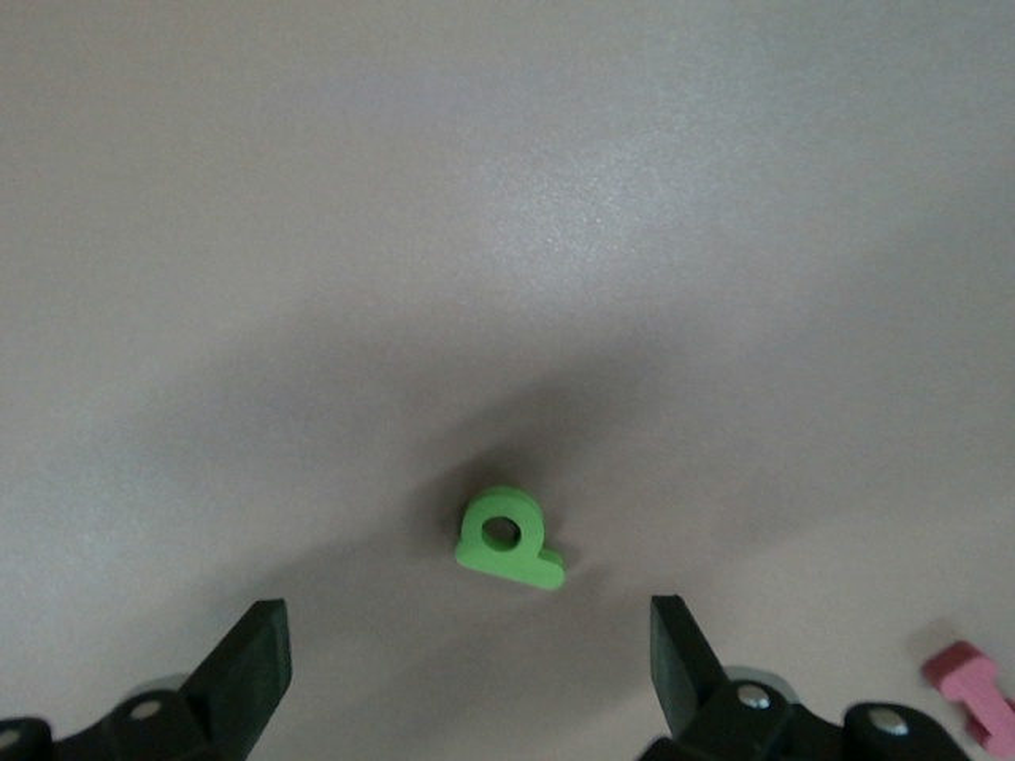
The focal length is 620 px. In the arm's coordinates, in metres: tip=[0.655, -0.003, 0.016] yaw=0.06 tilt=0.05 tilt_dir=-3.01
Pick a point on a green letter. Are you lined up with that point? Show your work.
Green letter: at (508, 539)
Going straight down, the gripper lands at: (477, 570)
Error right in the image ~ 0.010 m
Error up in the image ~ 0.009 m
Image right, in the arm's axes = (cos(yaw), sin(yaw)) = (cos(0.06), sin(0.06)) = (0.998, 0.060)
Image up, in the arm's axes = (-sin(yaw), cos(yaw)) = (-0.060, 0.998)
Move = error right * image right + error up * image up = 0.010 * (0.998, 0.060) + 0.009 * (-0.060, 0.998) = (0.009, 0.010) m
Goal = tip + move = (0.655, -0.003) + (0.009, 0.010) = (0.664, 0.007) m
Distance to move = sqrt(0.009**2 + 0.010**2) = 0.013 m
Lined up (within 0.02 m)? 0.013 < 0.02, so yes
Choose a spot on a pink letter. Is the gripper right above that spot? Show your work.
Pink letter: at (972, 688)
Going straight down, the gripper lands at: (477, 570)
Error right in the image ~ 0.148 m
Error up in the image ~ -0.036 m
Image right, in the arm's axes = (cos(yaw), sin(yaw)) = (cos(0.06), sin(0.06)) = (0.998, 0.060)
Image up, in the arm's axes = (-sin(yaw), cos(yaw)) = (-0.060, 0.998)
Move = error right * image right + error up * image up = 0.148 * (0.998, 0.060) + (-0.036) * (-0.060, 0.998) = (0.150, -0.027) m
Goal = tip + move = (0.655, -0.003) + (0.150, -0.027) = (0.805, -0.030) m
Distance to move = sqrt(0.150**2 + (-0.027)**2) = 0.152 m
Lined up (within 0.02 m)? 0.152 >= 0.02, so no
